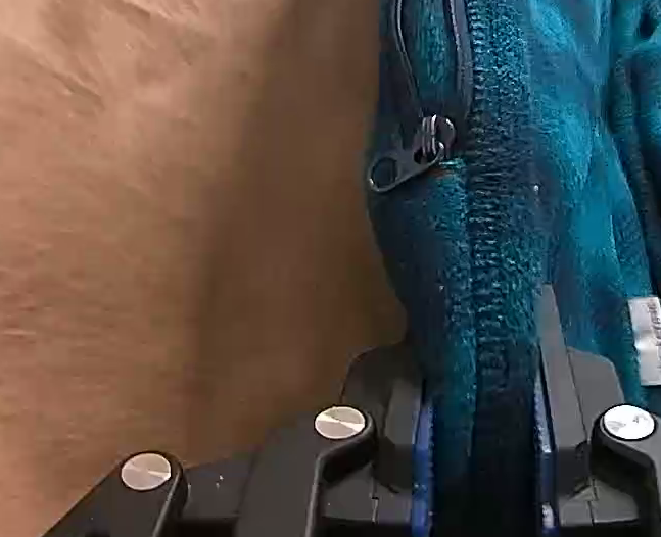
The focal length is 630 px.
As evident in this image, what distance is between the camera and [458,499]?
0.102 m

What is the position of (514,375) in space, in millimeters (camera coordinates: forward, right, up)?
(104, 30, -19)

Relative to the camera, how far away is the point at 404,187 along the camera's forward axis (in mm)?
127

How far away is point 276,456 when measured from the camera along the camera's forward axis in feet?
0.275

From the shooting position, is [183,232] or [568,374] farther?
[183,232]

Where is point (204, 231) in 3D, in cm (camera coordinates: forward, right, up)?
(16.2, -3.3, 0.9)

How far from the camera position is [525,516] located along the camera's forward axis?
10.2 cm

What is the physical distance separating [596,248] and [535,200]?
0.194 ft

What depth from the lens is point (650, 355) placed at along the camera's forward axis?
0.177 m

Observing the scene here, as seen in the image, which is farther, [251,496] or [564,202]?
[564,202]

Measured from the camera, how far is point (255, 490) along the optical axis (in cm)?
7.8

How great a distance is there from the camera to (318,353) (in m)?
0.171

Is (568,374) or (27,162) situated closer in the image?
(568,374)

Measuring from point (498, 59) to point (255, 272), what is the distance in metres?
0.082

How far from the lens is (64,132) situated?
0.147 meters

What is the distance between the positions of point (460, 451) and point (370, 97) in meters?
0.130

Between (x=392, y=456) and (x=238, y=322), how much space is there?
0.271 ft

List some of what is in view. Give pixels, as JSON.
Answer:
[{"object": "blue fleece jacket", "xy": [560, 29]}]
